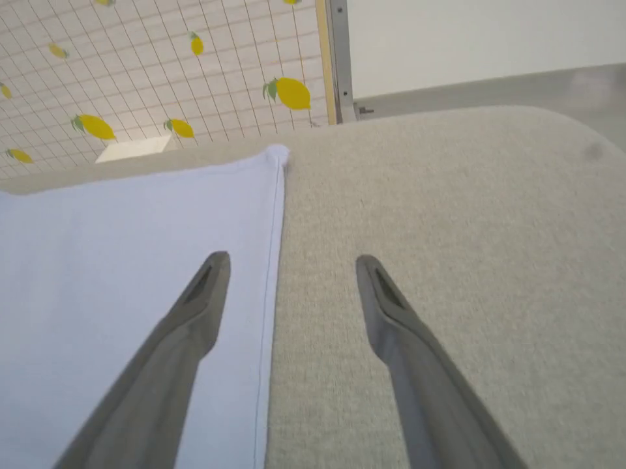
Question: From the camera, how far is point [492, 363]? Answer in a sentence.
Answer: The range from the camera to point [492, 363] is 0.189 m.

Question: How far away from the viewer does point [610, 275] sit? Answer in a sentence.
Answer: The distance between the lens and point [610, 275] is 0.222 m.

Question: Point [265, 217] closer than point [385, 349]? True or false?
Answer: False

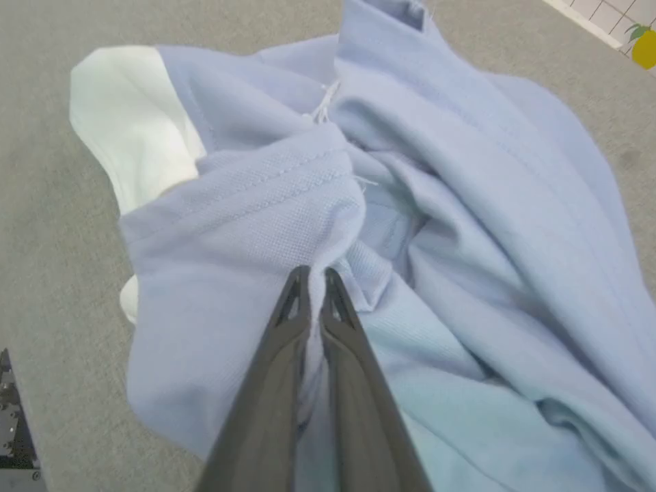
Question: From the camera, how far is point [42, 165]? Answer in a sentence.
Answer: The range from the camera to point [42, 165] is 0.189 m.

Question: How far away from the viewer does point [642, 203] sit? Answer in a sentence.
Answer: The distance between the lens and point [642, 203] is 0.184 m.

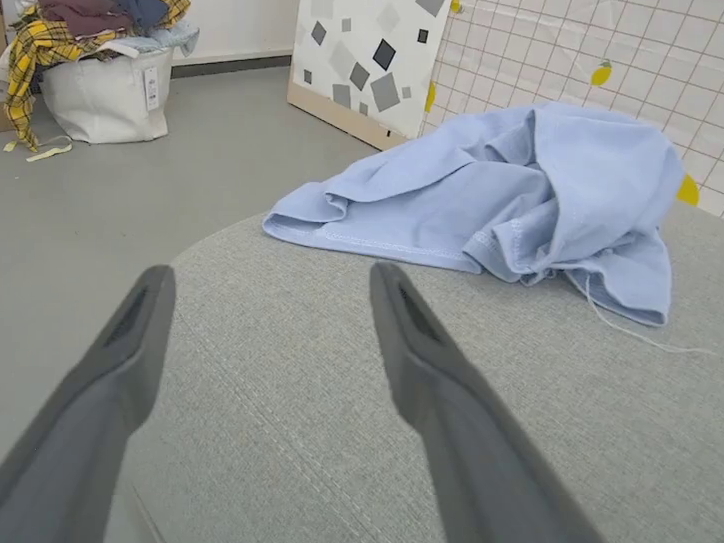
Question: From the camera, how far is point [361, 511]? Answer in a sentence.
Answer: The range from the camera to point [361, 511] is 0.235 m.

Question: How far away from the viewer does point [594, 488] sit? Answer in a sentence.
Answer: The distance between the lens and point [594, 488] is 0.254 m.

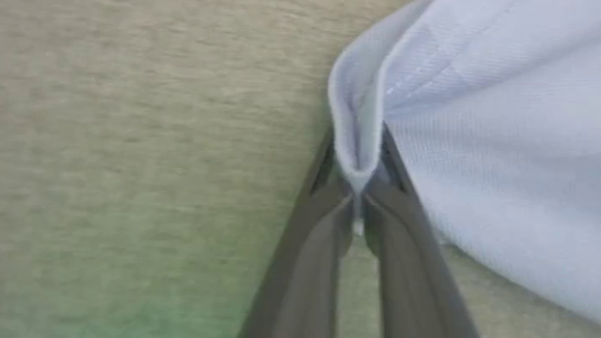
Question: From the camera, how far is point [108, 127]? Answer in a sentence.
Answer: The range from the camera to point [108, 127] is 0.095 m.

Question: How far away from the viewer does point [127, 16] sit? Answer in a sentence.
Answer: The distance between the lens and point [127, 16] is 0.097 m.

